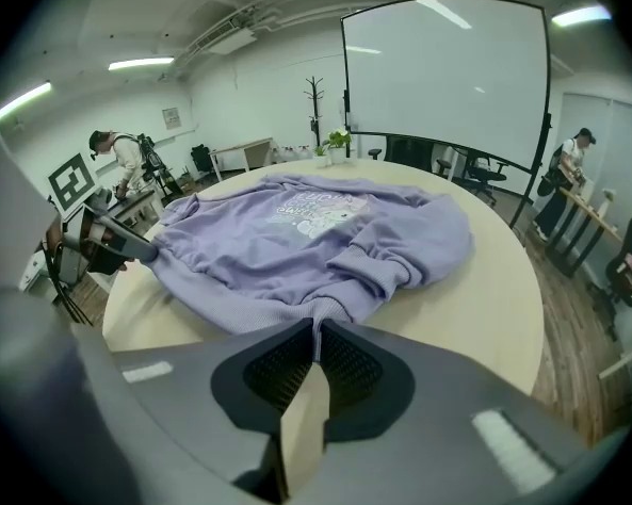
<question>Point (205, 267) from point (448, 218), distance, in meters?</question>
<answer>0.347</answer>
<question>From the camera, how far is point (361, 196), in meters?</question>
<answer>0.339</answer>
<question>Please compare point (448, 218) and point (271, 153) and say which is nearer to the camera.</question>
<answer>point (448, 218)</answer>
<question>Report the depth value at point (205, 267). In meters, please.</question>
<answer>0.171</answer>
<question>what depth is point (425, 193) at
In meters, please.</question>
<answer>0.303</answer>
